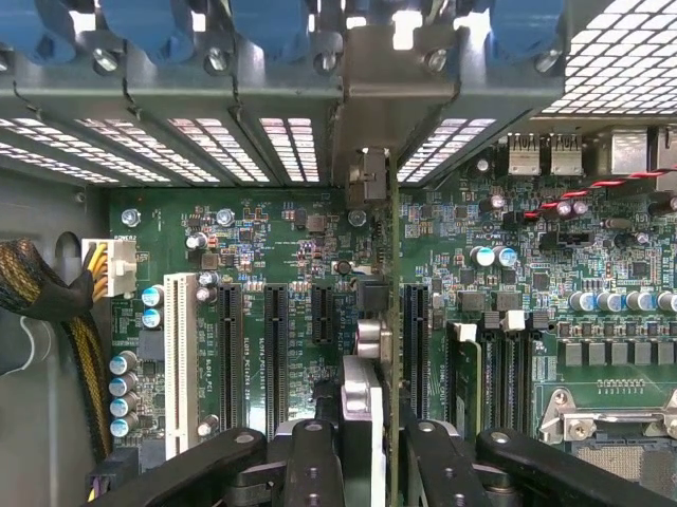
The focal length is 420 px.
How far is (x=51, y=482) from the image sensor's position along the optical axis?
157 mm

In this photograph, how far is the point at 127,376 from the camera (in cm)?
18.1

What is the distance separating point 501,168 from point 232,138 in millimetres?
121

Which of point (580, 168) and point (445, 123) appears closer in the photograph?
point (445, 123)

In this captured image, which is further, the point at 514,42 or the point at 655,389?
the point at 655,389

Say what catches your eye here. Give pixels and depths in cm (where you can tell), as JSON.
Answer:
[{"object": "gpu", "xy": [390, 316]}, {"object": "motherboard", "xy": [286, 238], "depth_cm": 18.6}]

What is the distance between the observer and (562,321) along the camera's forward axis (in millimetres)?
188

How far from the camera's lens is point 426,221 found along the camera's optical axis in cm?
18.7

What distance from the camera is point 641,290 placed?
0.189 metres

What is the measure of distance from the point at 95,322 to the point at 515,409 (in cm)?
18.6

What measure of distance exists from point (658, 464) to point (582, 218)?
11.7 centimetres

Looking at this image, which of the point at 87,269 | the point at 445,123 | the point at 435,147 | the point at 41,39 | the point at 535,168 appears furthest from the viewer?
the point at 535,168

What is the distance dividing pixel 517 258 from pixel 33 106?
18.0 centimetres

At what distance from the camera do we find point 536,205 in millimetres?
188

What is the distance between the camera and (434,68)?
3.01 inches

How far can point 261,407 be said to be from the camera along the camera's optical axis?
0.186m

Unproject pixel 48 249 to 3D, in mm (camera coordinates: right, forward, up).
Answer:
(-109, 155, 3)

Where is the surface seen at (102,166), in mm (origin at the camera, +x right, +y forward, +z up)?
(-79, 139, 31)
